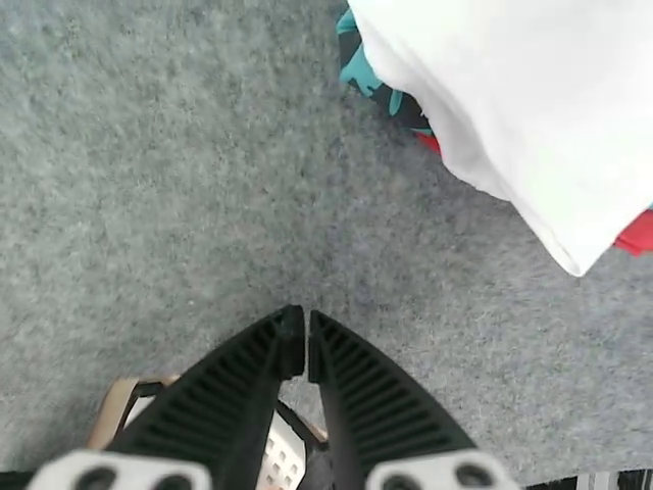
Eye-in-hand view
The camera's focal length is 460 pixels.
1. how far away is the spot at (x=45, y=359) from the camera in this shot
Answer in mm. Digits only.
245
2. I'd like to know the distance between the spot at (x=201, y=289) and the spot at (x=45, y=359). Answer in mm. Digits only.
94
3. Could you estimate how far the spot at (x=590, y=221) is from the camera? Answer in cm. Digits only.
16.3
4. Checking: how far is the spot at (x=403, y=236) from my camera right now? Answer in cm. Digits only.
23.1
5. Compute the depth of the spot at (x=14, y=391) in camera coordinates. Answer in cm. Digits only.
25.0
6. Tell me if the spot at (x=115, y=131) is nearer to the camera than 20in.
Yes
